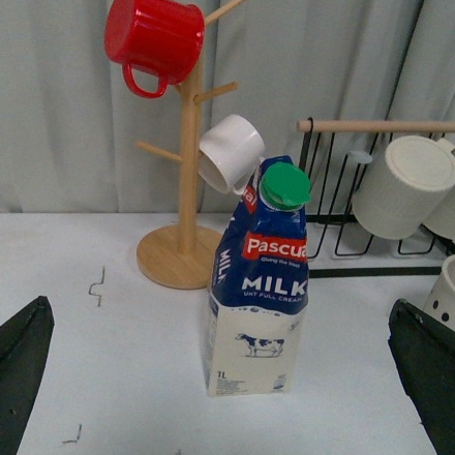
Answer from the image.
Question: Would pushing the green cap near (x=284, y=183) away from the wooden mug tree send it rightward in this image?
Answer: yes

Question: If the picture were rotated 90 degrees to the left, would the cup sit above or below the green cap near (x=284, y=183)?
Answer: below

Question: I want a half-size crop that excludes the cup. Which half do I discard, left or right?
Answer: left

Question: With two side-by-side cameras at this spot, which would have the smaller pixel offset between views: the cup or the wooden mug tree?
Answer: the wooden mug tree

